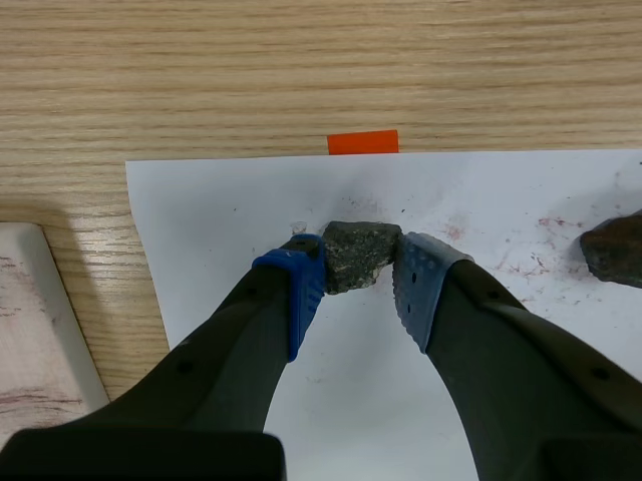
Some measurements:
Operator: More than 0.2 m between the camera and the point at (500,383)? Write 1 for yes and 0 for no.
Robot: 0
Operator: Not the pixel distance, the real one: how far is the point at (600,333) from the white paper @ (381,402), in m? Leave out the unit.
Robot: 0.082
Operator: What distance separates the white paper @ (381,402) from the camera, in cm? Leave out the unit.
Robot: 15.5
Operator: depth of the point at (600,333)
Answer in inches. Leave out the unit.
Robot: 5.4
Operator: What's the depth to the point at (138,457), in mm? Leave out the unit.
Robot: 48
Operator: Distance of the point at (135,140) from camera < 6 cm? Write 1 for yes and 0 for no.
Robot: 0
